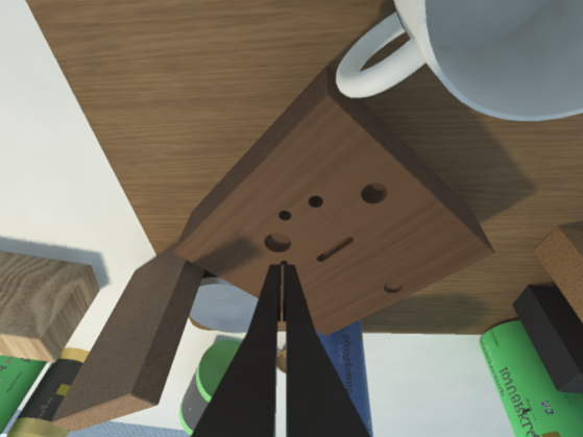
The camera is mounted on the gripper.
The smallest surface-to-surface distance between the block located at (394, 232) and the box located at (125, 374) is 1.0 cm.
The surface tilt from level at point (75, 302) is 90°.
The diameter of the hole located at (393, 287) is 1.4 cm.
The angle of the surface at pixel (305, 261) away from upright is 90°.
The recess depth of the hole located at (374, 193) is 0.8 cm.
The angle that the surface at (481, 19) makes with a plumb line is 90°.
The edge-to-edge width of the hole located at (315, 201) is 0.9 cm.
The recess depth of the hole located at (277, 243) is 0.7 cm.
